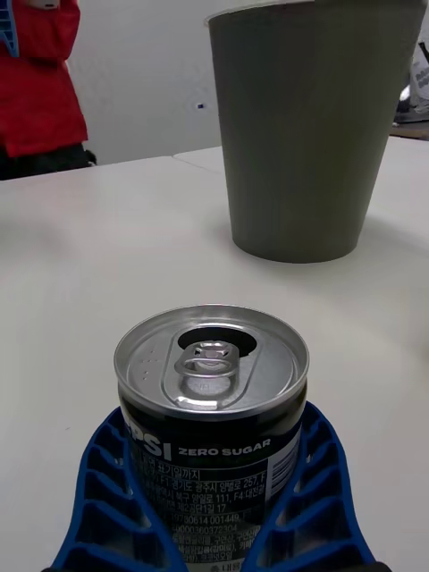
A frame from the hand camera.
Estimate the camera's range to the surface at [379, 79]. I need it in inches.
The depth is 11.3 inches.
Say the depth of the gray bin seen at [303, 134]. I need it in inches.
I'd estimate 12.1 inches.
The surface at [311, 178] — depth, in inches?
13.0 inches, roughly.
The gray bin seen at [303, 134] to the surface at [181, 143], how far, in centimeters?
The distance is about 166.6 centimeters.
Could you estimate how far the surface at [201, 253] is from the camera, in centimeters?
41.6 centimeters, roughly.
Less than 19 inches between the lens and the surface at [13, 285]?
yep
